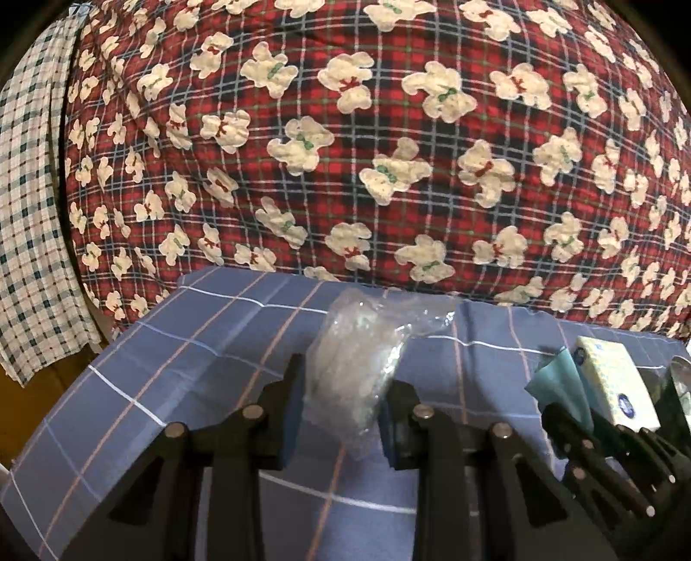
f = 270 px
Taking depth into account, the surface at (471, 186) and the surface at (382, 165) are 102 millimetres apart.
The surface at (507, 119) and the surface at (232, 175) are 338 millimetres apart.
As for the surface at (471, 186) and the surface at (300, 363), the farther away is the surface at (471, 186).
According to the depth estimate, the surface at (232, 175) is 301 millimetres from the camera.
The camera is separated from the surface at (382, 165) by 258 millimetres.
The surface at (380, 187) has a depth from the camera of 272 millimetres.
